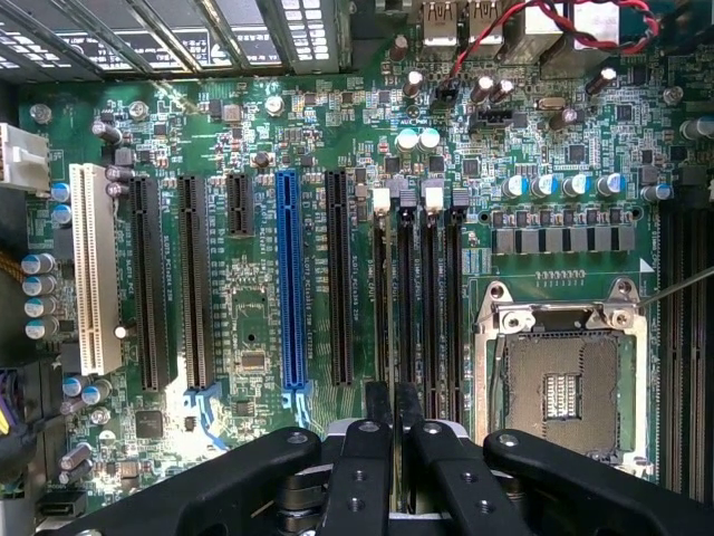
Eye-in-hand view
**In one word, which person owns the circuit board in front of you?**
Unknown

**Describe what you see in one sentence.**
My black gripper is in front of a green computer circuit board with rows of slots, many small components and a square metal-framed socket.

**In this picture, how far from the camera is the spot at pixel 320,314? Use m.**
0.193

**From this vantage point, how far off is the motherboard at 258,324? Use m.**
0.194

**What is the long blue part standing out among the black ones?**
It is a blue expansion card slot.

